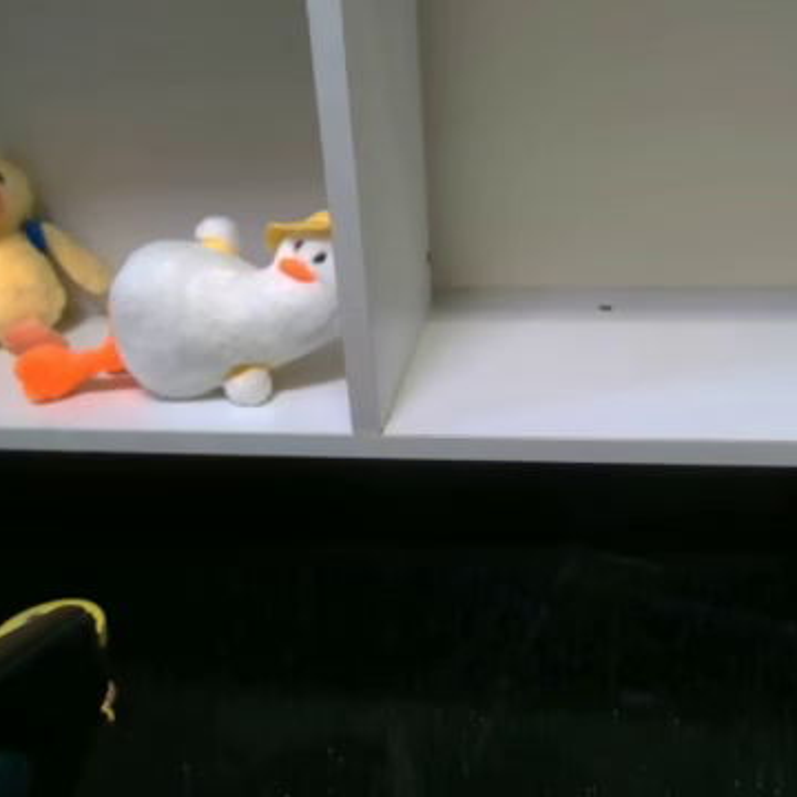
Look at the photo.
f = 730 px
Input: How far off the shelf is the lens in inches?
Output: about 6.3 in
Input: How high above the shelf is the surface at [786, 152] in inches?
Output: about 3.4 in
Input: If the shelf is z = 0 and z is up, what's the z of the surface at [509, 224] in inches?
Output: about 1.7 in
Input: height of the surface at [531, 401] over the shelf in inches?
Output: about 0.0 in
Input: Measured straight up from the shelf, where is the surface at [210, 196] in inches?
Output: about 2.8 in
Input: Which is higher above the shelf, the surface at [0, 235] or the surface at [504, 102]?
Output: the surface at [504, 102]
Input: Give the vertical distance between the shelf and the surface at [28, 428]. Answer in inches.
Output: about 0.0 in
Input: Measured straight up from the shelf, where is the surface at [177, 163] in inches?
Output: about 3.6 in
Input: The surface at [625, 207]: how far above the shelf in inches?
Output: about 2.1 in
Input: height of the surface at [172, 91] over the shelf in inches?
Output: about 5.2 in
